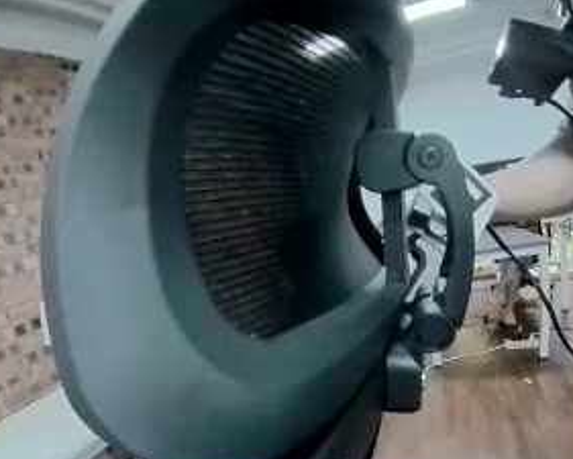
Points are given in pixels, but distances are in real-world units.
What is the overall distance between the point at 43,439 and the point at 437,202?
1068 mm

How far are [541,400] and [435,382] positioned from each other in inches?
24.10

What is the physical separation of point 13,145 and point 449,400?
2438 millimetres

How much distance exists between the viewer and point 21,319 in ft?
2.998

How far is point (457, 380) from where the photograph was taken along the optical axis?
5.057 ft

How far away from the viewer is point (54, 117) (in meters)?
1.278

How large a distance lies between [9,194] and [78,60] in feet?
2.953

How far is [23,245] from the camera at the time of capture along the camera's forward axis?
1012 mm

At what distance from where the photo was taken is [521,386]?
1304 millimetres

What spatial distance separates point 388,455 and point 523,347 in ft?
4.289

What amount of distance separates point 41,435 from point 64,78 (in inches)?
64.36

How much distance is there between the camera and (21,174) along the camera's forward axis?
1.079 m

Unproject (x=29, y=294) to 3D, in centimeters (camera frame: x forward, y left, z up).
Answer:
(97.5, 101.6, -19.9)

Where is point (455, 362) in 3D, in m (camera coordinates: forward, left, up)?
(1.756, -1.137, -0.813)

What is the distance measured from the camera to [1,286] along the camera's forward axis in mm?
884

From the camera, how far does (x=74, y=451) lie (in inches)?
20.12

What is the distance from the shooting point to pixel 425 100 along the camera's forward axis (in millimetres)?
3066

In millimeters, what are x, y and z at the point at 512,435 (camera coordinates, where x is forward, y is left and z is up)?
(985, -1038, -833)
